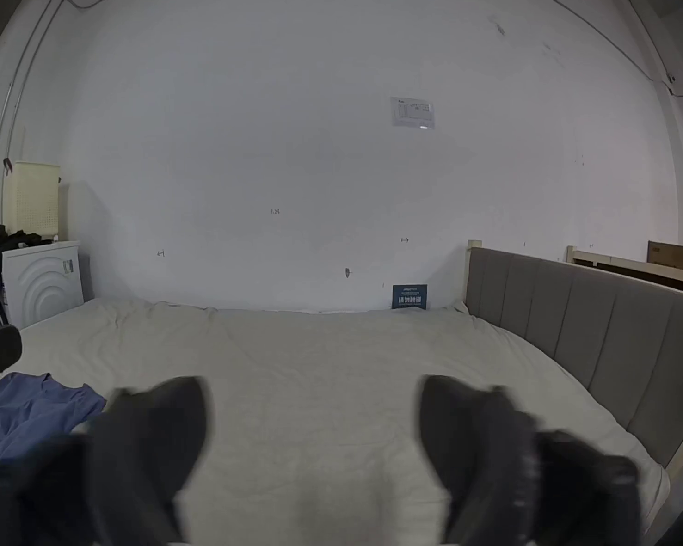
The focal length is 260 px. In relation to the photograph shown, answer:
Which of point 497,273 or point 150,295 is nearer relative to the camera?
point 497,273

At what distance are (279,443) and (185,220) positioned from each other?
114.5 cm

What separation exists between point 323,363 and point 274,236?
0.682 metres

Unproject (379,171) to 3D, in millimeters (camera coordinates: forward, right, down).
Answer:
(1159, 183, -471)

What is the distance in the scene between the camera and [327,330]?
955 millimetres

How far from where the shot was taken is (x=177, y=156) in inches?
42.49

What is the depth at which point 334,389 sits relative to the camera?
1.960 feet

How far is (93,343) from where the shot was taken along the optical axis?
0.601 m

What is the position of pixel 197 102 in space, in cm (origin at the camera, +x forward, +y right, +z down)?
(103.0, -73.4, -88.8)

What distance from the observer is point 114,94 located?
95.1 cm

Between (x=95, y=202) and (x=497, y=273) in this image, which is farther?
(x=95, y=202)

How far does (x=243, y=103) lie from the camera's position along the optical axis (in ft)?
3.457

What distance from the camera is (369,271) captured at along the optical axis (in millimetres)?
1234

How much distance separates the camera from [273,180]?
3.735ft

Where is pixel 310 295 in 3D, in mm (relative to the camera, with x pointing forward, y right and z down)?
(1235, -143, 106)

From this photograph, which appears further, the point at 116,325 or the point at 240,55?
the point at 240,55

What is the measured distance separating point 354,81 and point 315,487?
4.853ft

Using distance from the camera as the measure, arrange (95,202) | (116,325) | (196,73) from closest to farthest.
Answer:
(116,325) → (196,73) → (95,202)

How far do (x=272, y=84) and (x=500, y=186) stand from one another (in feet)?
4.215

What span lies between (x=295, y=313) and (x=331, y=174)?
0.648m

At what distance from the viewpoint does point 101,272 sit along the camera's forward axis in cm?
115.1

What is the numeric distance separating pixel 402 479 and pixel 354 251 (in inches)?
38.60

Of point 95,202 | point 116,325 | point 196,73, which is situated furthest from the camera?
point 95,202
